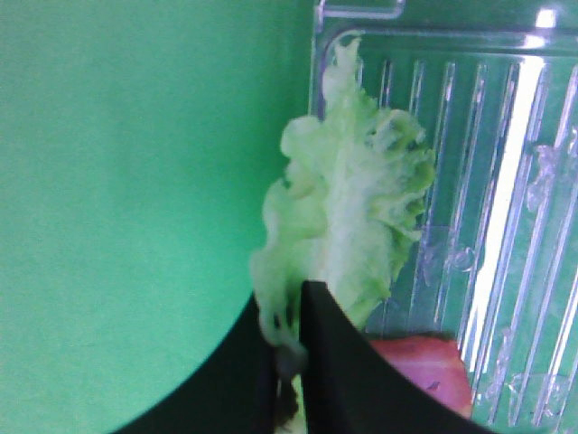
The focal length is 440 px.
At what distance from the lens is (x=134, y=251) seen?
7.30 inches

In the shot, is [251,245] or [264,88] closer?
[264,88]

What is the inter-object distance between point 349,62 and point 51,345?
0.577 ft

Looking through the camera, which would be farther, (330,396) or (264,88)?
(264,88)

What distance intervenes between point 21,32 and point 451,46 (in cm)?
15.1

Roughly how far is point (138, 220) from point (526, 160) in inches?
6.02

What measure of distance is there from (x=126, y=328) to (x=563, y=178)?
0.623 ft

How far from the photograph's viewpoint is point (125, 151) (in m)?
0.172

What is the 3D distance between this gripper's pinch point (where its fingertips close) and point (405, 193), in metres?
0.074

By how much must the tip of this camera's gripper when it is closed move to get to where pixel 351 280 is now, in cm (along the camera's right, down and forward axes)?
(2.5, 0.0, 5.1)

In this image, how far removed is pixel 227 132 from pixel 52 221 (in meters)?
0.081

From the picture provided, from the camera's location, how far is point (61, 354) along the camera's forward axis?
7.95 inches

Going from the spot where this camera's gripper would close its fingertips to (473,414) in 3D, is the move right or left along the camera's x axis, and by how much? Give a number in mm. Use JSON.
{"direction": "right", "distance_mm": 26}

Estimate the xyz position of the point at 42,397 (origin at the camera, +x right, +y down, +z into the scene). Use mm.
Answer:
(-114, 93, 210)

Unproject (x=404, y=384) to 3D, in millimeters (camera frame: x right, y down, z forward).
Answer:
(19, 31, 73)

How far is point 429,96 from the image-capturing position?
6.41 inches

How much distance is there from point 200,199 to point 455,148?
101 mm

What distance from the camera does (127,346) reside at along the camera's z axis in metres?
0.201

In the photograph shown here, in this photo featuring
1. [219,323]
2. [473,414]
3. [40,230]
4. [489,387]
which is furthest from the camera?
[489,387]

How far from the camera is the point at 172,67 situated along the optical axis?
162mm

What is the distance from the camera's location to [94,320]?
0.196 metres

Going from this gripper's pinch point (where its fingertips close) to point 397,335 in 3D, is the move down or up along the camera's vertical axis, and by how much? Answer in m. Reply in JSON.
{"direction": "down", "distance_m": 0.029}

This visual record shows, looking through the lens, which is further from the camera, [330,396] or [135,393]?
[135,393]

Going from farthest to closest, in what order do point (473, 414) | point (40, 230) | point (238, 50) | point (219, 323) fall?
point (40, 230)
point (238, 50)
point (219, 323)
point (473, 414)

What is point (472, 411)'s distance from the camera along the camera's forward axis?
0.209ft

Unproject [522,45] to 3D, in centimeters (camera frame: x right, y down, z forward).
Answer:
(8.2, -5.3, 15.7)

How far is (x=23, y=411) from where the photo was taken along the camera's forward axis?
213mm
